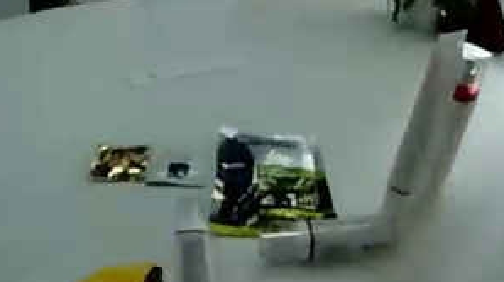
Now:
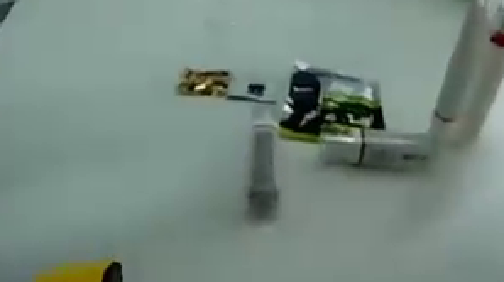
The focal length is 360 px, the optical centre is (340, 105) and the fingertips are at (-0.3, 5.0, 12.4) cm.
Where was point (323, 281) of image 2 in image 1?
out of view
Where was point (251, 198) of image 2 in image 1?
out of view
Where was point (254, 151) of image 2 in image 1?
[183, 266]
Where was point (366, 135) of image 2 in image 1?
[313, 226]
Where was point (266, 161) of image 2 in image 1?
[200, 281]
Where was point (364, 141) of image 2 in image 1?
[312, 234]
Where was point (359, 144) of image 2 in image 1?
[307, 239]
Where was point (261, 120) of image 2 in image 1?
[188, 223]
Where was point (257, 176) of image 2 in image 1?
out of view
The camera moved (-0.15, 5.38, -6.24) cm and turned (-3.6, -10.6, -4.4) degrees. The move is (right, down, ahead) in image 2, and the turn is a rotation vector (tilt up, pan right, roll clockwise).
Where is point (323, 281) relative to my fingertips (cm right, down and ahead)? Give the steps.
Same point in image 1: out of view, so can't triangulate
Estimated depth ≈ 23.8 cm
Right of the camera ≈ -1.2 cm
Down from the camera ≈ 12.8 cm
Offset = (right, down, depth) - fingertips = (-1.2, 12.8, 23.8) - (-0.3, 5.0, 12.4) = (-0.9, 7.8, 11.4) cm
Between the fingers? no
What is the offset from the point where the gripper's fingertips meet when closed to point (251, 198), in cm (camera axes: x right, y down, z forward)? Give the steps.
Same point in image 1: out of view, so can't triangulate
Estimated depth ≈ 26.8 cm
Right of the camera ≈ -7.0 cm
Down from the camera ≈ 7.3 cm
Offset = (right, down, depth) - fingertips = (-7.0, 7.3, 26.8) - (-0.3, 5.0, 12.4) = (-6.7, 2.3, 14.4) cm
Between the fingers? no
